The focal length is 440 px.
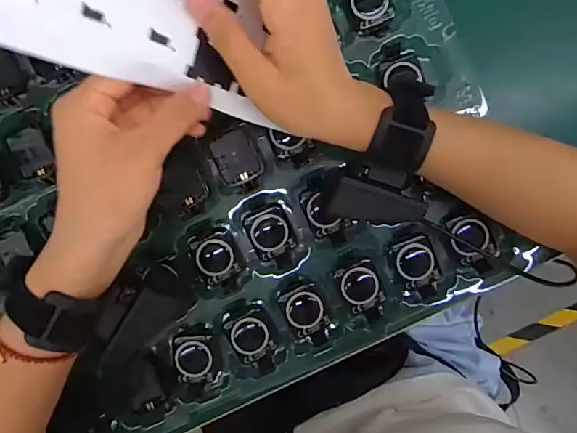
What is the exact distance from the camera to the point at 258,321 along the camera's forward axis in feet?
1.12

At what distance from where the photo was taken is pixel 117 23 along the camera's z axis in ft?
0.76

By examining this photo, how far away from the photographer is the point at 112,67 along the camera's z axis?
236mm

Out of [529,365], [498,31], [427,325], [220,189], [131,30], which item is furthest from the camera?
[529,365]

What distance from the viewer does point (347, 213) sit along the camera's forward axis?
335mm

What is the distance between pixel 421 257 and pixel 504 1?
0.27m

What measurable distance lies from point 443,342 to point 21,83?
0.47m

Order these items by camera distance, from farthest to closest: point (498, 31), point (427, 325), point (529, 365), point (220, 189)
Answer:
point (529, 365)
point (427, 325)
point (498, 31)
point (220, 189)

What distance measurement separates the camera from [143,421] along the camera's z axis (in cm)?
33.7

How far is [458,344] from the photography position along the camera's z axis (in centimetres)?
49.1

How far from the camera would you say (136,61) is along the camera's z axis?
0.24 m

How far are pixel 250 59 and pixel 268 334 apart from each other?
20.3 cm

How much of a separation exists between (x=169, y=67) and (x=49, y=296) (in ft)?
0.46

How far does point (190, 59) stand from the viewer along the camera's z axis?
25.0 cm

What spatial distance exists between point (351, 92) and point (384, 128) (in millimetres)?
29

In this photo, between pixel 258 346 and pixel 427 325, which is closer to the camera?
pixel 258 346

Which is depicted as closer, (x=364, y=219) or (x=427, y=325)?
(x=364, y=219)

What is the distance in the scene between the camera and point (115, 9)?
0.747 ft

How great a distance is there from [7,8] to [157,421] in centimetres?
28.4

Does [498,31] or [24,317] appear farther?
[498,31]

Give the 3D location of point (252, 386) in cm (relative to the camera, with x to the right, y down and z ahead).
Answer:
(-2.7, 12.8, 33.4)

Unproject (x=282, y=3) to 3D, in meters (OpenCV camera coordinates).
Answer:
(-0.003, -0.104, 0.216)

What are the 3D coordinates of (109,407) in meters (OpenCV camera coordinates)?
(-0.137, 0.147, 0.343)
